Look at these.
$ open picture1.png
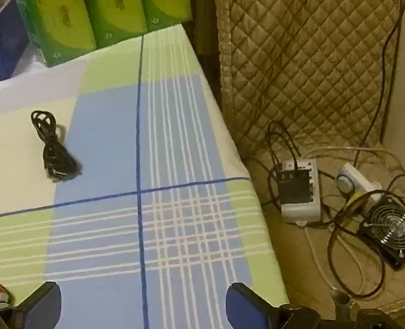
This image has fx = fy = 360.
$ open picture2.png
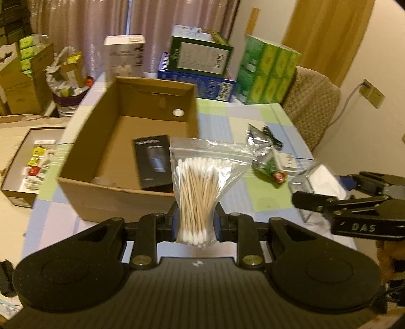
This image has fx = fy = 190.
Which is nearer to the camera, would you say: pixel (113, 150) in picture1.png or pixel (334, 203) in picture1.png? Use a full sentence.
Between pixel (113, 150) in picture1.png and pixel (334, 203) in picture1.png, the one more in the foreground is pixel (113, 150) in picture1.png.
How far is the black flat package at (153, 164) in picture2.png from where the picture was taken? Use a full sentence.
Looking through the camera, the black flat package at (153, 164) in picture2.png is about 0.351 meters away.
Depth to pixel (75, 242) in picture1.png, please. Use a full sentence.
Pixel (75, 242) in picture1.png is at a depth of 0.263 meters.
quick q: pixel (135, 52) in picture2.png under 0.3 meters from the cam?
No
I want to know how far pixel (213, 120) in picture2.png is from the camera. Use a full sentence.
In camera coordinates, pixel (213, 120) in picture2.png has a depth of 0.594 meters.
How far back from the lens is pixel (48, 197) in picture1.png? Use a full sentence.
The distance between the lens and pixel (48, 197) in picture1.png is 0.299 meters.
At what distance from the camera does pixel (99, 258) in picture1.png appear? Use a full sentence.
Seen from the camera, pixel (99, 258) in picture1.png lies at a depth of 0.253 meters.
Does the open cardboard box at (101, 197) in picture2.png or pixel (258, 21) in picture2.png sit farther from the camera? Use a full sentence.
Comparing how far the open cardboard box at (101, 197) in picture2.png and pixel (258, 21) in picture2.png are from the camera, the farther is pixel (258, 21) in picture2.png.
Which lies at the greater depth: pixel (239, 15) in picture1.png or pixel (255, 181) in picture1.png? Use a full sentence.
Of pixel (239, 15) in picture1.png and pixel (255, 181) in picture1.png, the one with the larger depth is pixel (255, 181) in picture1.png.
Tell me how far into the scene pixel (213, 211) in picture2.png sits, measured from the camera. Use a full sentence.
Relative to the camera, pixel (213, 211) in picture2.png sits at a depth of 0.133 meters.
